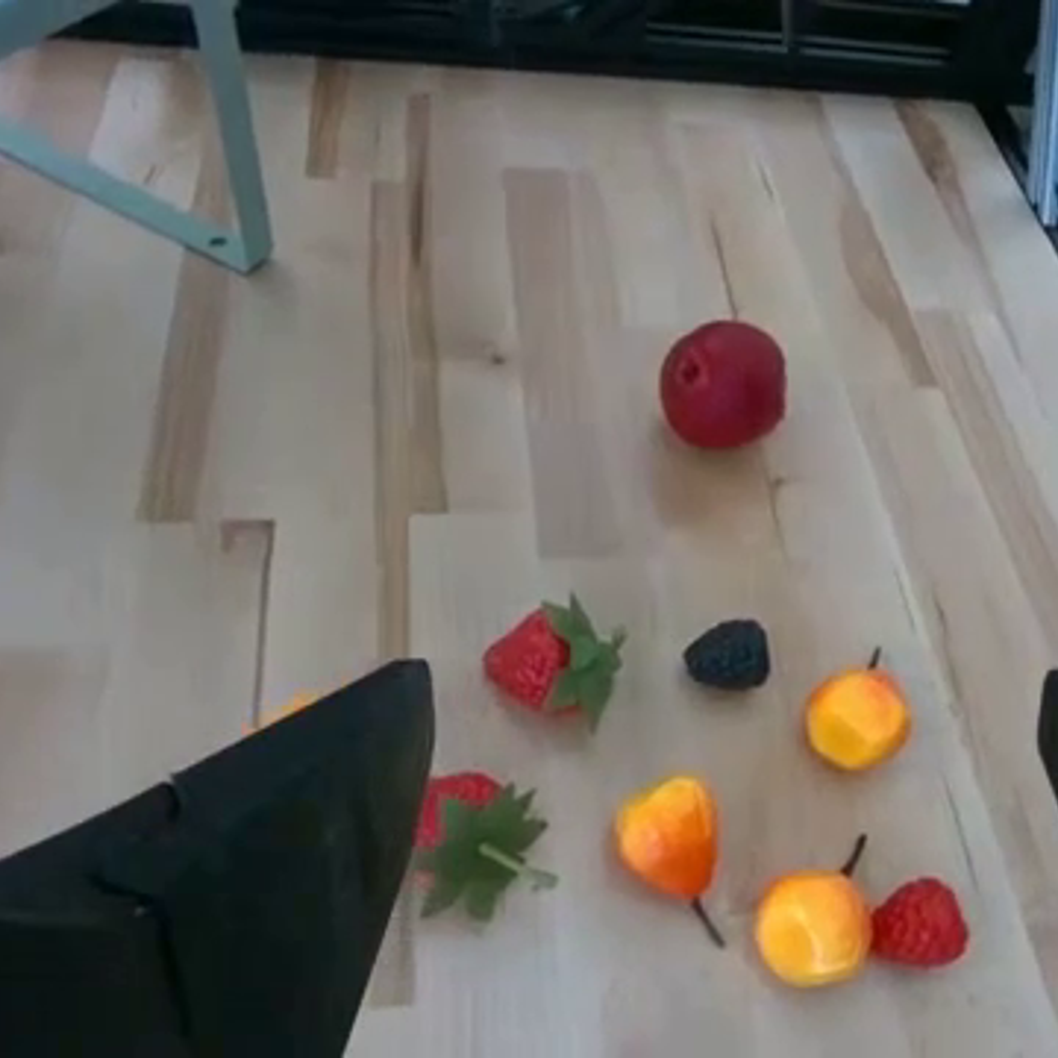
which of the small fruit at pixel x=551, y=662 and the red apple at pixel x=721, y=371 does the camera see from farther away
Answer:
The red apple
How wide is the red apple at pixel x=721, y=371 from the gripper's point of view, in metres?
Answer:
0.044 m
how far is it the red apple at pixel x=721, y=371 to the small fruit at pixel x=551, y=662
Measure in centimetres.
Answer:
12.3 cm
